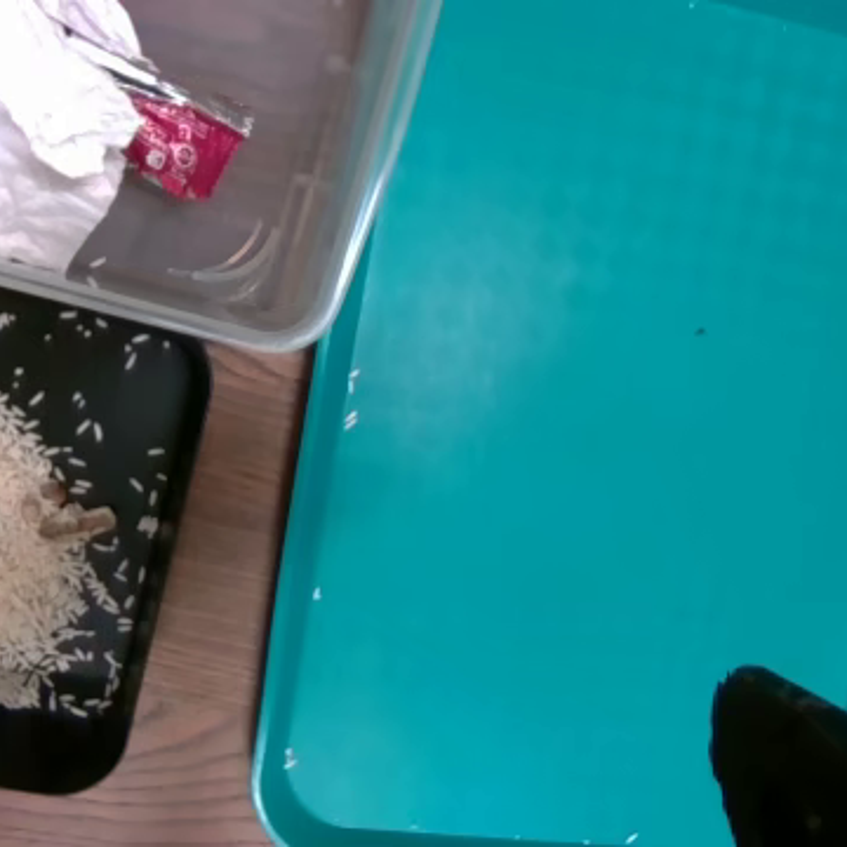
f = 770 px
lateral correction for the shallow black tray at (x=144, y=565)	left
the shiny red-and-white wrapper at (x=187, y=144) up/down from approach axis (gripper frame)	4.4 cm up
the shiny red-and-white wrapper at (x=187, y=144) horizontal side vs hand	left
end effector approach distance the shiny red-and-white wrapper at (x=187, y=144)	21.1 cm
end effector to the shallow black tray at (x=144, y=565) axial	19.0 cm
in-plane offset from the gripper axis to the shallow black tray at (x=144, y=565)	8.7 cm left; 12.1 cm down
